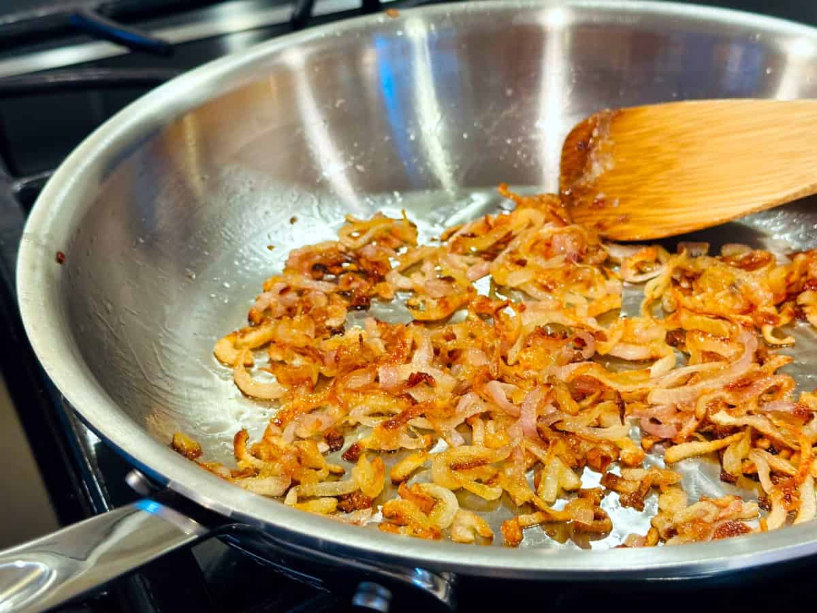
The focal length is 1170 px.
Prompt: What's the distance to the spot at column 367, row 118 from the camera position, in mm? Leave out the unit.
Response: 485

Prompt: How far is the pale shallot slice at column 254, row 385 from where the picture was taken, in mm? Leave out the unit.
Response: 390

Prompt: Could you estimate how far the spot at column 493, row 14 is from the camera, in mm? Leave out the unit.
Response: 488

Prompt: Tell me how far into the scene the spot at column 289, row 186 sits, measured from the camera. In mm, please. Leave out the unit.
Response: 467

Prompt: Is the spot at column 668, row 122 more distant from the camera than 210 mm? True or false?
Response: True

Prompt: The spot at column 493, row 14 to the pale shallot slice at column 254, row 385, how far, in mm? Leave out the unit.
Response: 197

Prompt: Give the 3D distance separating the spot at column 367, row 118 and the spot at column 289, row 186. In mm, please. Leave out the unit.
Response: 46

